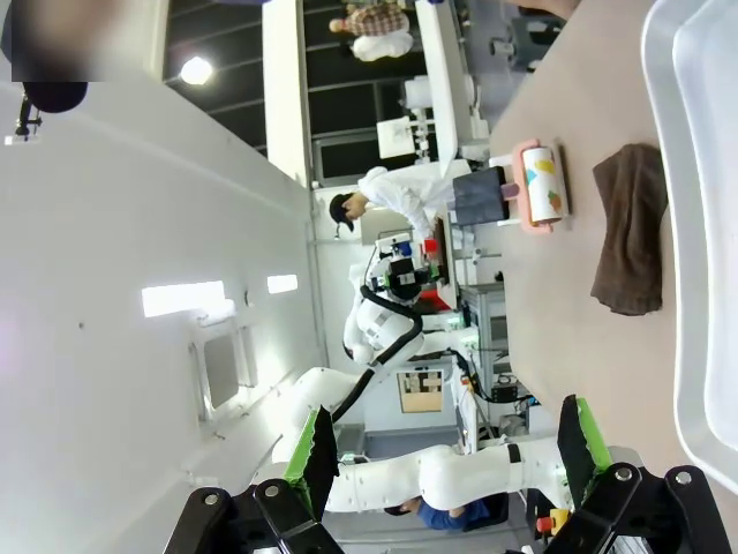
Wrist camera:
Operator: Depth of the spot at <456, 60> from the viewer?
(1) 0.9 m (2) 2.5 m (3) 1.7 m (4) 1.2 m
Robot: (3) 1.7 m
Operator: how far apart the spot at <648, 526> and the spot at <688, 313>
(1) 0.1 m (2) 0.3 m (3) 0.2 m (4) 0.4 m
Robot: (2) 0.3 m
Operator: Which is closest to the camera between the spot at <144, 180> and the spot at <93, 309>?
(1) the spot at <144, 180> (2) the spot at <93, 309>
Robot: (2) the spot at <93, 309>
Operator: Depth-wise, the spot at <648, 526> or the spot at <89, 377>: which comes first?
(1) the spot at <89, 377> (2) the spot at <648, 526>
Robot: (2) the spot at <648, 526>
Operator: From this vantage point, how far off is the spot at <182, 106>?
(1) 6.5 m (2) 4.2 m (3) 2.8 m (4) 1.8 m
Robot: (3) 2.8 m
